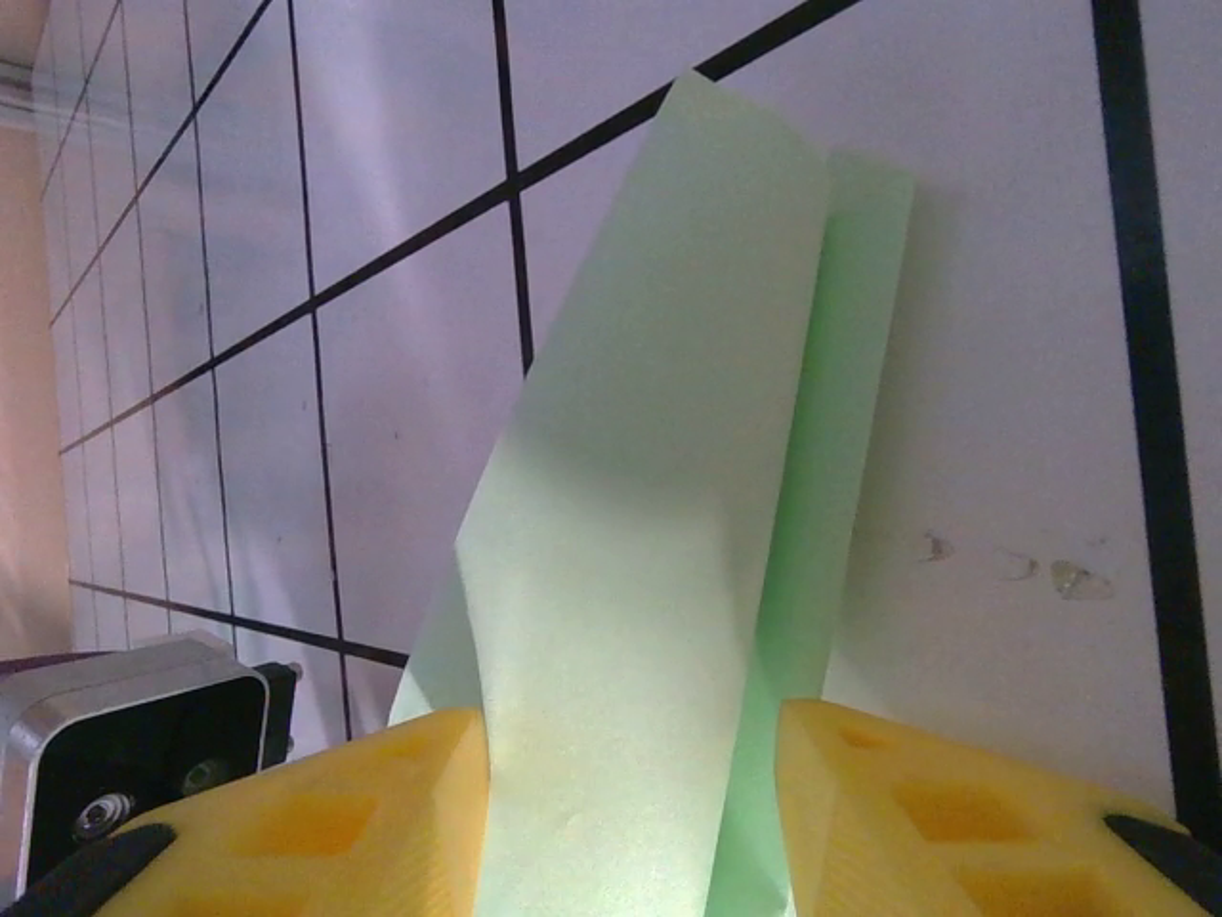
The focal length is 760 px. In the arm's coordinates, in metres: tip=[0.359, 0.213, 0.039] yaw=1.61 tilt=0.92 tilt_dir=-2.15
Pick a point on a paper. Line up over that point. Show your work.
Paper: pixel (650, 516)
Spot straight below the gripper: (627, 745)
Gap right in the picture: about 0.003 m
Gap up in the picture: about 0.028 m
Picture right, in the arm's axes = (cos(yaw), sin(yaw)) = (cos(1.61), sin(1.61)) = (-0.039, 0.999)
Picture up, in the arm's axes = (-sin(yaw), cos(yaw)) = (-0.999, -0.039)
Move = gap right * picture right + gap up * picture up = 0.003 * (-0.039, 0.999) + 0.028 * (-0.999, -0.039) = (-0.028, 0.002) m
New position = tip + move = (0.359, 0.213) + (-0.028, 0.002) = (0.331, 0.215) m
Distance to move = sqrt((-0.028)^2 + 0.002^2) = 0.028 m
Already lined up (within 0.02 m)? 0.028 >= 0.02, so no
